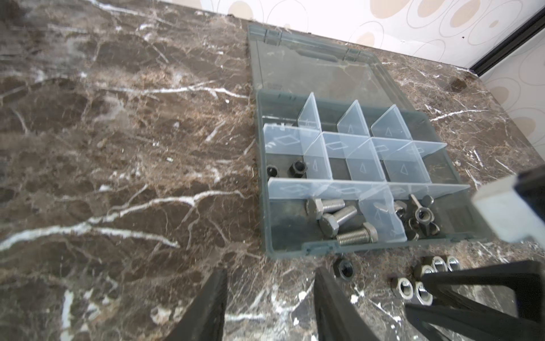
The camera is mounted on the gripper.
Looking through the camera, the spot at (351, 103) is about 29 cm away.
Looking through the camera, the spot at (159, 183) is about 22 cm away.
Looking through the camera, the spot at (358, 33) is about 50 cm away.
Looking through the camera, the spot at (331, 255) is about 24 cm away.
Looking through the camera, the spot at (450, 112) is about 45 cm away.
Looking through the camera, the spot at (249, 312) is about 19 cm away.
